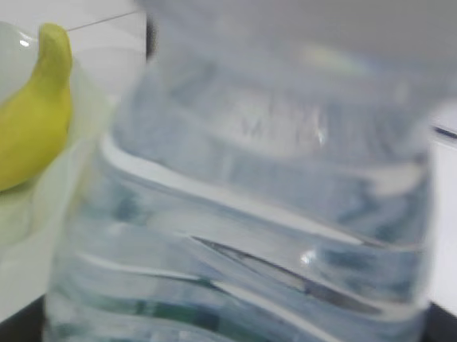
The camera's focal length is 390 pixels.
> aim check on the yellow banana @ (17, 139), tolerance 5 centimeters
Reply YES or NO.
NO.
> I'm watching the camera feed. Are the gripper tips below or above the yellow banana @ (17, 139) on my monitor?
In the photo, the gripper tips are below the yellow banana @ (17, 139).
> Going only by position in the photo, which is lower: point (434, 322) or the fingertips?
In the photo, point (434, 322) appears lower than the fingertips.
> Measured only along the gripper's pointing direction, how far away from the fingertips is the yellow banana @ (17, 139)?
0.083 meters ahead.
